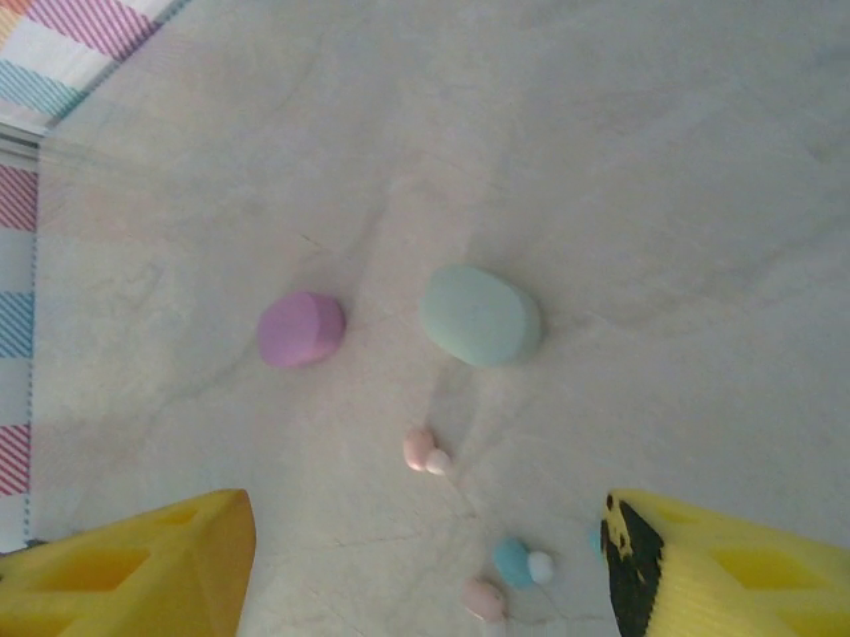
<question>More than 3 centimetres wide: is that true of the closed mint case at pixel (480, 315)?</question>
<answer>Yes</answer>
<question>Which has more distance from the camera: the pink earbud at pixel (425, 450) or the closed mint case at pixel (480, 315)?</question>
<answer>The pink earbud</answer>
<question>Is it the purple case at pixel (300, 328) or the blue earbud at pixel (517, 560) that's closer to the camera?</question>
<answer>The blue earbud</answer>
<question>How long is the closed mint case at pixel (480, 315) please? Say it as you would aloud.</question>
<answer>Six centimetres</answer>
